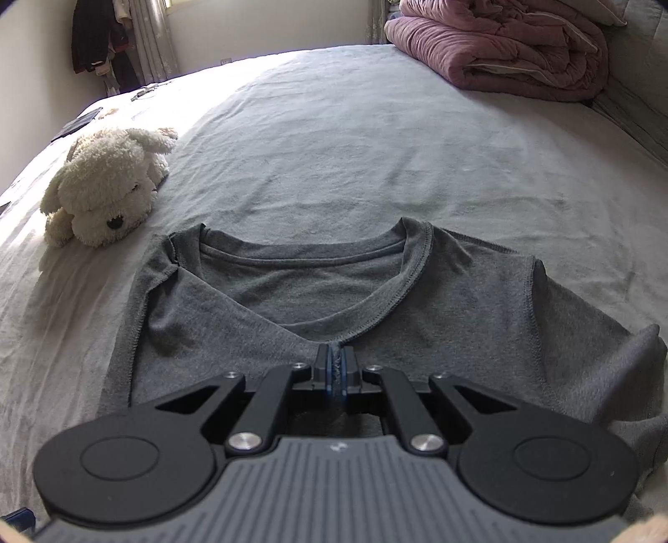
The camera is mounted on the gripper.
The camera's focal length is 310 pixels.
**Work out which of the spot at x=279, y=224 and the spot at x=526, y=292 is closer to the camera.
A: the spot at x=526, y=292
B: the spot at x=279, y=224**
A

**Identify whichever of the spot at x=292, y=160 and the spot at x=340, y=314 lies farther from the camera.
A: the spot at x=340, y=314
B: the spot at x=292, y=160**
B

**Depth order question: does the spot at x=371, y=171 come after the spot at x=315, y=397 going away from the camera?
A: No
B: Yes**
B

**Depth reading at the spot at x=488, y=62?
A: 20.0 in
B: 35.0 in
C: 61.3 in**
A

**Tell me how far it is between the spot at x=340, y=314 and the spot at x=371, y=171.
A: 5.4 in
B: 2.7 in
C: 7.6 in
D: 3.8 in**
C

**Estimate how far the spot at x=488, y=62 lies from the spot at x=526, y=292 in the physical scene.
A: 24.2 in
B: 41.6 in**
A

